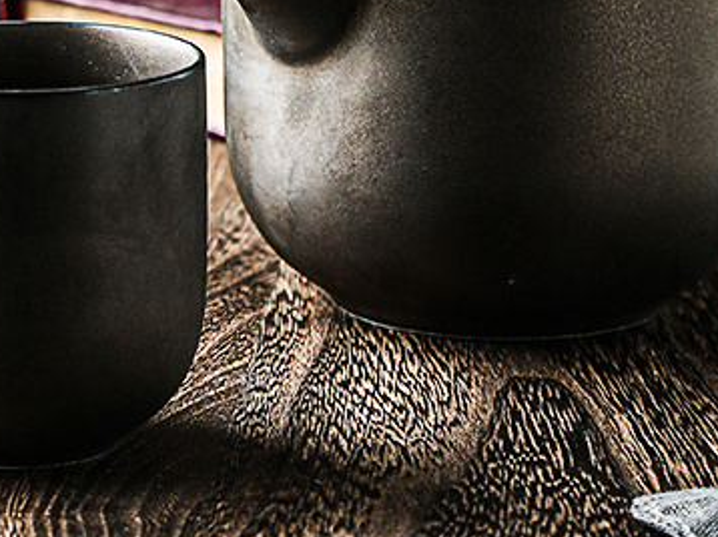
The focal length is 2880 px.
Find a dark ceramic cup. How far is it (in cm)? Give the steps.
Location: (17, 235)
Edges: (1, 463), (29, 27)
Apparent size = √((29 − 1)² + (463 − 27)²) = 437 px
True size ≈ 7.9 cm
Distance from the camera = focal length × true size ÷ apparent size = 2880 × 7.9 ÷ 437 = 52.1 cm
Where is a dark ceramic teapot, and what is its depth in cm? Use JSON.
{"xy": [508, 3], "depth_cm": 55.6}
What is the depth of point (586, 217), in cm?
56.1
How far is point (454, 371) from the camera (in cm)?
57.1
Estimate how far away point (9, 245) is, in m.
0.515
